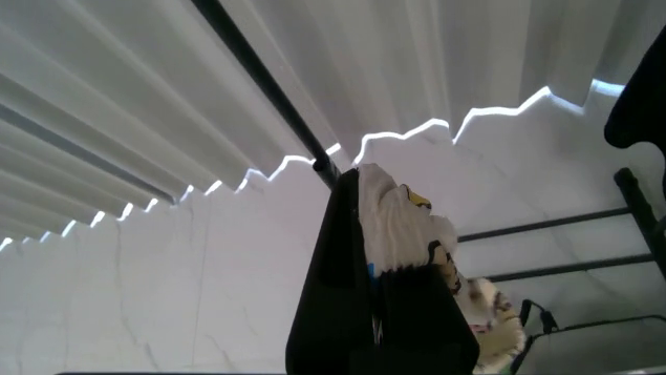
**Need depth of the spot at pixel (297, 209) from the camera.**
about 1400 millimetres

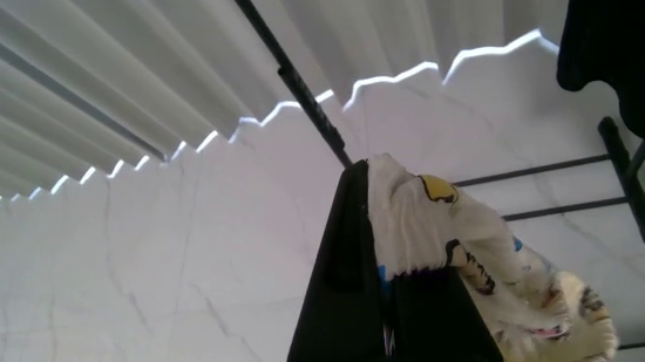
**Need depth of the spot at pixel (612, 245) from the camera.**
about 997 millimetres

